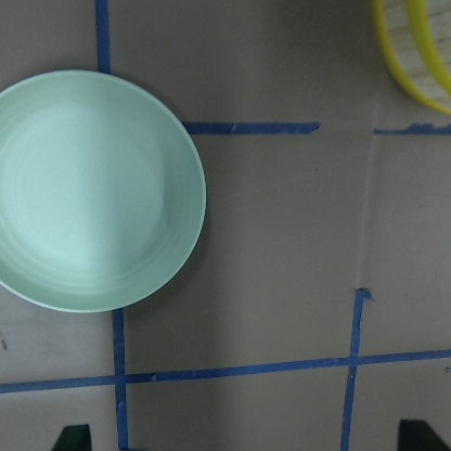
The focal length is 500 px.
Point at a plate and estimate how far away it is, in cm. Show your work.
Pixel: (77, 189)
Edges: (78, 71), (78, 312)
Span in the image = 312 − 71 = 241 px
True span ≈ 19.8 cm
Depth = focal length × true span / span in the image = 500 × 19.8 / 241 = 41.1 cm
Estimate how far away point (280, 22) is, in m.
0.420
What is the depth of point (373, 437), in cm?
56.5
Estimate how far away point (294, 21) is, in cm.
42.2
